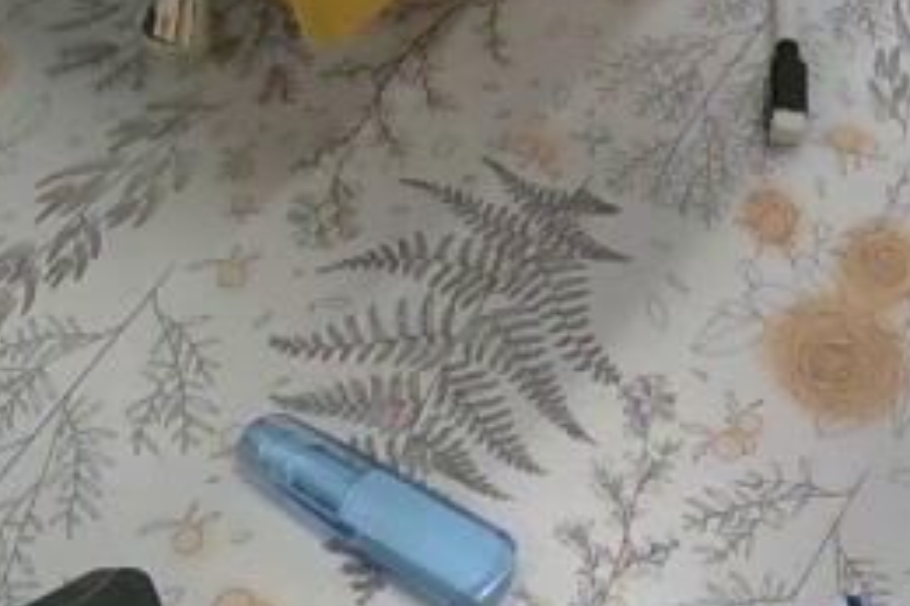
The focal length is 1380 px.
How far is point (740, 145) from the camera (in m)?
0.463
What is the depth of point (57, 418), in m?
0.396
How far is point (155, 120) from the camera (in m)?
0.448
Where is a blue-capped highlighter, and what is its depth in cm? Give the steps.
Position in the image: (397, 523)
Endpoints: (241, 437), (506, 589)
Span in pixels = √((506 − 241)² + (589 − 437)²) = 305 px
Actual span ≈ 8.7 cm
Depth = focal length × actual span / span in pixels = 1380 × 8.7 / 305 = 39.4 cm
